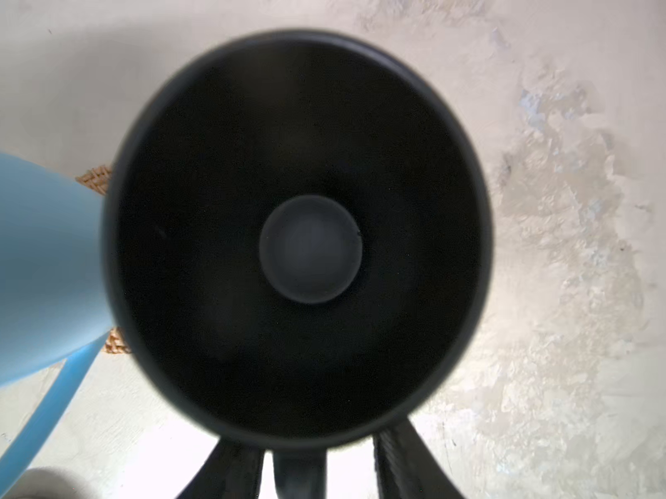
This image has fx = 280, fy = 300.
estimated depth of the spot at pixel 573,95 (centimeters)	18.5
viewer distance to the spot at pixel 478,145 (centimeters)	18.1
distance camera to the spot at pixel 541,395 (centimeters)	17.9
